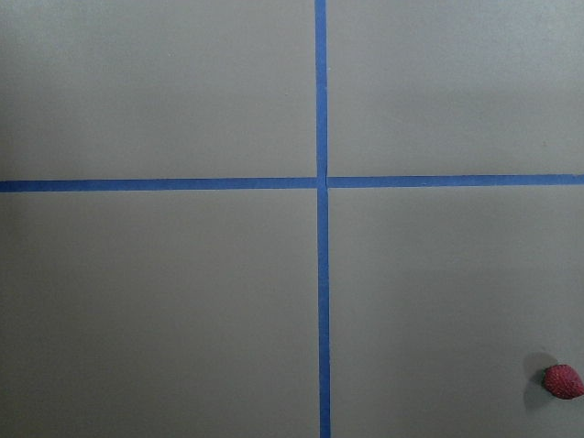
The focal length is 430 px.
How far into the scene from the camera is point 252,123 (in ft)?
1.25

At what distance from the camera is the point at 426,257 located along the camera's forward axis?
0.39 m

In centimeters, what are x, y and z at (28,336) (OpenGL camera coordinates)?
(-23.7, -10.6, -38.3)

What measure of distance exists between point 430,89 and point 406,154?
0.204ft

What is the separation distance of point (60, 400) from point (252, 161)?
27.9cm

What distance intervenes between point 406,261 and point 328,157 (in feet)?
0.39

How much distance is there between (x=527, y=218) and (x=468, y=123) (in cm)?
10.4

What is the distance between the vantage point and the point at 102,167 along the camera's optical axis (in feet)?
1.24

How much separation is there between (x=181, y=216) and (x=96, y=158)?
3.53 inches

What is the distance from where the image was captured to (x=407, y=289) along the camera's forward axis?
1.286ft

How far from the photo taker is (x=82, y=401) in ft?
1.27

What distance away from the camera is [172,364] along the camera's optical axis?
1.271 ft

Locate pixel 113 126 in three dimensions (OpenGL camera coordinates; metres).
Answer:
(-0.158, 0.082, -0.378)

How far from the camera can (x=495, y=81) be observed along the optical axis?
0.39 meters

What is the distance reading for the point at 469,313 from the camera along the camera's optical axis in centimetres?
39.4

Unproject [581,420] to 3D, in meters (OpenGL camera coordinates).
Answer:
(0.276, -0.192, -0.401)

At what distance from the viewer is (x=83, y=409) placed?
0.39 metres

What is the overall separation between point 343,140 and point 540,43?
20.0cm
